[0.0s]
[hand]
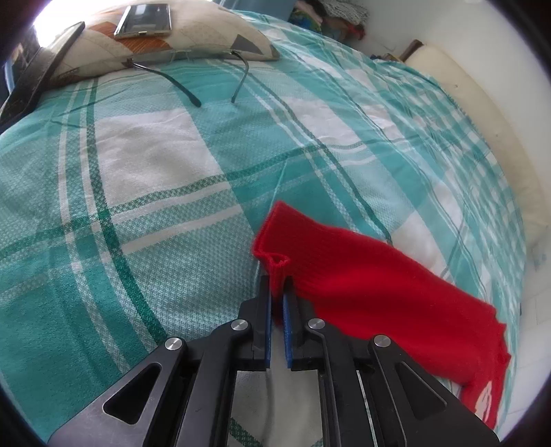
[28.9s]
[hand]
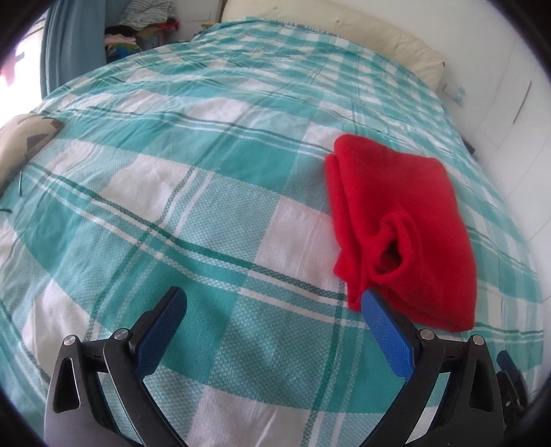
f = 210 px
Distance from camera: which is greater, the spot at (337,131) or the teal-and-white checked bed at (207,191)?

spot at (337,131)

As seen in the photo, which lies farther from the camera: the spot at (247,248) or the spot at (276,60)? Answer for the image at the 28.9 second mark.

spot at (276,60)

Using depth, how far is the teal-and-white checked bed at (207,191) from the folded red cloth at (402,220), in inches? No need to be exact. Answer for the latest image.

7

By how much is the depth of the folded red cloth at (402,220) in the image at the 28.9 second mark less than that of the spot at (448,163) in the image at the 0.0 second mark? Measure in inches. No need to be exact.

11

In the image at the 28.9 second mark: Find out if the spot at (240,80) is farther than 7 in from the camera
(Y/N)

Y

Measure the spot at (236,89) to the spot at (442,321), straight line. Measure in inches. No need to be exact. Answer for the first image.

12

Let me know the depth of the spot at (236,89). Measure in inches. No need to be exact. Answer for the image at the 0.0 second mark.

7

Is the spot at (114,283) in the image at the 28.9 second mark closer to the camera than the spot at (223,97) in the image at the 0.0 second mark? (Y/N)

Y

